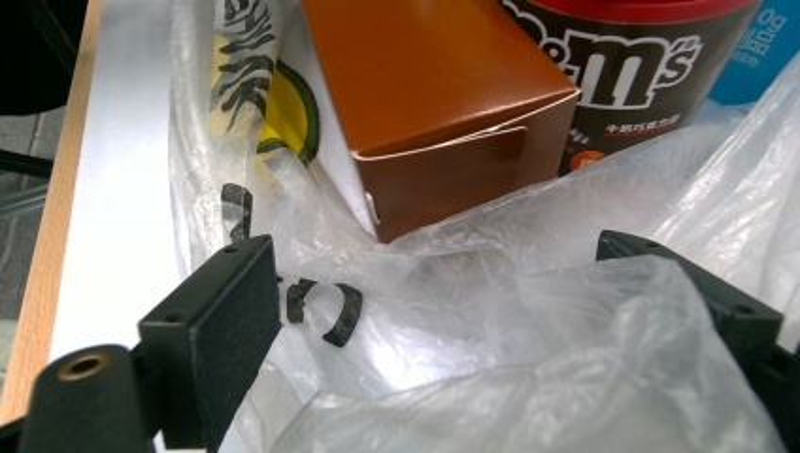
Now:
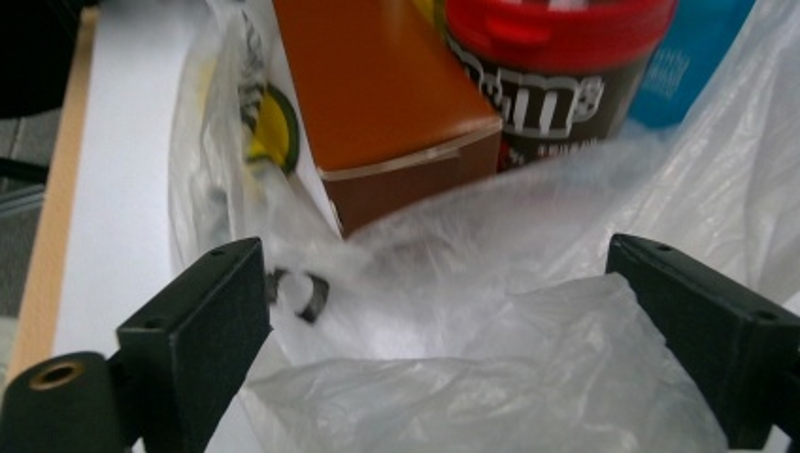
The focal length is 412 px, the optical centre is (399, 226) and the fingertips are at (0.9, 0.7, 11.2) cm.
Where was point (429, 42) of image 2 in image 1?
[477, 2]
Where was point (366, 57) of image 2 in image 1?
[401, 18]
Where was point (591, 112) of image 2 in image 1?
[682, 74]
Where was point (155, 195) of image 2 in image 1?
[160, 192]
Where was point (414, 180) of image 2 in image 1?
[468, 160]
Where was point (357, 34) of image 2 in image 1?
out of view
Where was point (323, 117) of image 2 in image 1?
[353, 87]
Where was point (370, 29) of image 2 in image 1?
out of view
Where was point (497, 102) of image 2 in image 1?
[561, 71]
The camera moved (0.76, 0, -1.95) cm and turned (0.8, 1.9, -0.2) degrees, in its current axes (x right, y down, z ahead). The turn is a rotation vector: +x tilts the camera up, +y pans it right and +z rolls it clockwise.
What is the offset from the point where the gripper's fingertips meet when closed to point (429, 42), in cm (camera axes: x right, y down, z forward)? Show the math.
Same point in image 1: (477, 2)
Lens distortion: small
With the camera's turn undone = (477, 2) rotated by (-0.8, -1.9, 0.2) degrees = (463, 11)
Disparity in x = 463 - 429 = 34 px
Pixels from centre = 463 - 399 = 64 px
Depth = (focal length * move right - pixels from centre * move ahead) / disparity = (412 * 0.76 - 64 * (-1.95)) / 34 = (313.12 - (-124.8)) / 34 = 437.92 / 34 = 12.9 cm
Right of the camera = (x - centre x) * depth / focal length = (429 - 399) * 12.9 / 412 = 0.9 cm
Down from the camera = (y - centre y) * depth / focal length = (42 - 226) * 12.9 / 412 = -5.8 cm
Offset = (right, down, depth) - fingertips = (0.9, -5.8, 12.9) - (0.9, 0.7, 11.2) = (0.0, -6.5, 1.7) cm
Would closing now pinch that exact spot? no
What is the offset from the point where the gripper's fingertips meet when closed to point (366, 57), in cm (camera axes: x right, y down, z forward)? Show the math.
Same point in image 1: (401, 18)
Lens distortion: small
With the camera's turn undone = (401, 18) rotated by (-0.8, -1.9, 0.2) degrees = (388, 25)
Disparity in y = 25 - 57 = -32 px
Pixels from centre = 25 - 226 = -201 px
Depth = (focal length * move down - pixels from centre * move ahead) / disparity = (412 * 0 - (-201) * (-1.95)) / (-32) = (0 - 391.95) / (-32) = -391.95 / (-32) = 12.2 cm
Right of the camera = (x - centre x) * depth / focal length = (366 - 399) * 12.2 / 412 = -1.0 cm
Down from the camera = (y - centre y) * depth / focal length = (57 - 226) * 12.2 / 412 = -5.0 cm
Offset = (right, down, depth) - fingertips = (-1.0, -5.0, 12.2) - (0.9, 0.7, 11.2) = (-1.9, -5.7, 1.0) cm
Would closing now pinch that exact spot? no
